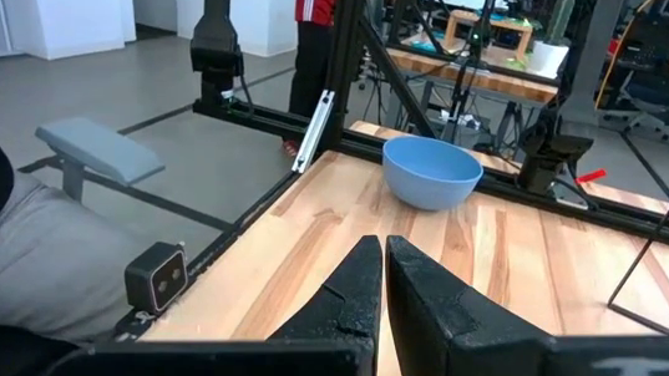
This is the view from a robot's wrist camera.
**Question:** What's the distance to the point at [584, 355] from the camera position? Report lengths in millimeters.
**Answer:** about 34 millimeters

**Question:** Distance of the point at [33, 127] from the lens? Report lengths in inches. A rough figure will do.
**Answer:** about 100 inches

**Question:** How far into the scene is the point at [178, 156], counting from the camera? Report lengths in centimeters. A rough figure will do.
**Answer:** about 248 centimeters

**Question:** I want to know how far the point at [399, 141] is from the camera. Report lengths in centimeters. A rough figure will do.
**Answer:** about 63 centimeters

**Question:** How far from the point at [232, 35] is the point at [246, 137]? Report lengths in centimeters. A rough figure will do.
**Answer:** about 218 centimeters

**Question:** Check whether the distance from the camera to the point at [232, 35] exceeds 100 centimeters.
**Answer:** no

